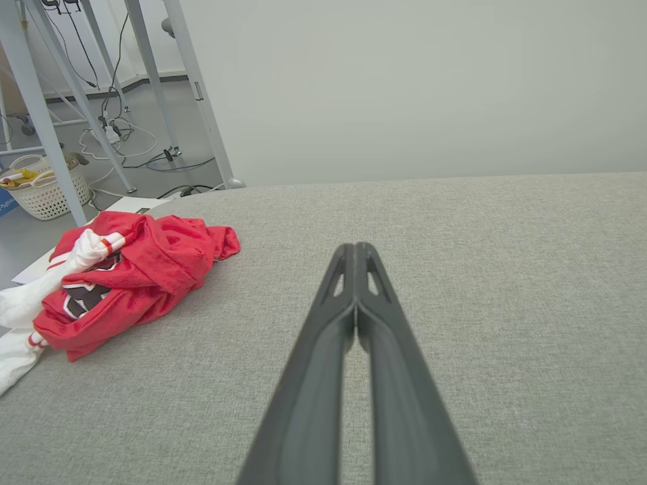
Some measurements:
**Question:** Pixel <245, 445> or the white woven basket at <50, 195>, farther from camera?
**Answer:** The more distant is the white woven basket at <50, 195>.

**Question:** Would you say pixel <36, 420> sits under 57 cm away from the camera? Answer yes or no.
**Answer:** yes

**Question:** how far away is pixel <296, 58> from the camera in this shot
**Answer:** About 56.6 cm from the camera.

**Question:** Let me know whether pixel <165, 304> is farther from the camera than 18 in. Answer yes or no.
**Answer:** no

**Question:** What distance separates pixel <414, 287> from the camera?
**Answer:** Maybe 27.9 cm.

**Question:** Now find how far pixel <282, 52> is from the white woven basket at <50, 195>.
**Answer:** The distance is about 105.4 cm.

